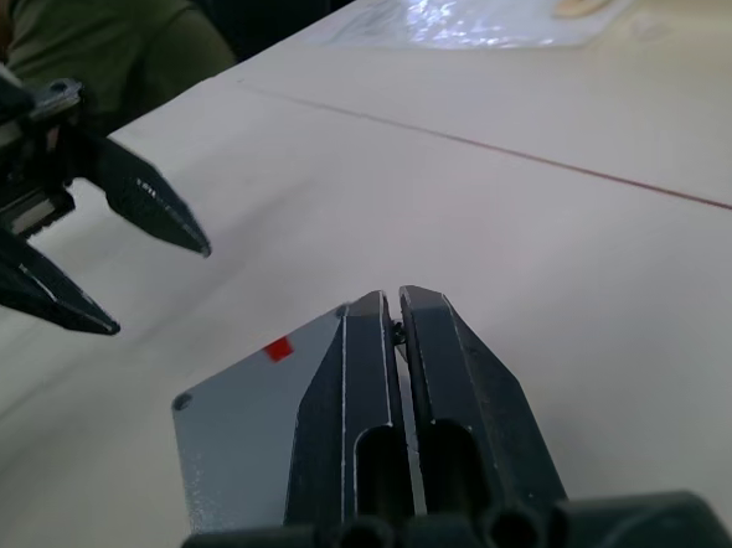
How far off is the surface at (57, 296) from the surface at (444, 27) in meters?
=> Just about 0.481 m.
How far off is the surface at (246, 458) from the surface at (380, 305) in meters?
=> Just about 0.067 m.
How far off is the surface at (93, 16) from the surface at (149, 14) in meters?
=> Just about 0.096 m.
